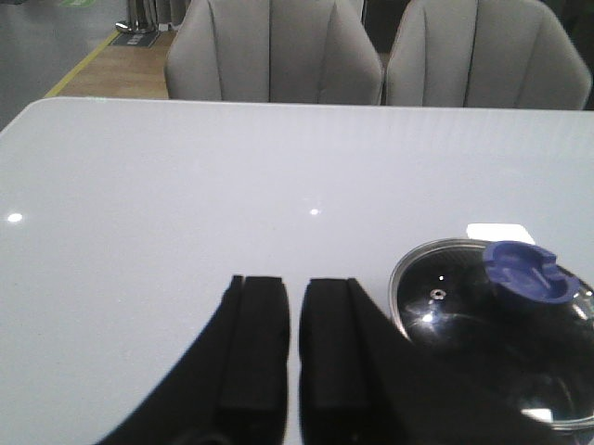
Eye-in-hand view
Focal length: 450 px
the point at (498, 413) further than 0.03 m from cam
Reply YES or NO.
YES

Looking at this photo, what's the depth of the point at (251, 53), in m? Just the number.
1.085

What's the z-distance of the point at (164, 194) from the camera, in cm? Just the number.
59.5

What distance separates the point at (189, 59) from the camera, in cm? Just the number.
99.1

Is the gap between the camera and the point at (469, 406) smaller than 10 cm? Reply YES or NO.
YES

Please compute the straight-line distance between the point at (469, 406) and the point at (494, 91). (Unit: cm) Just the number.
122.0

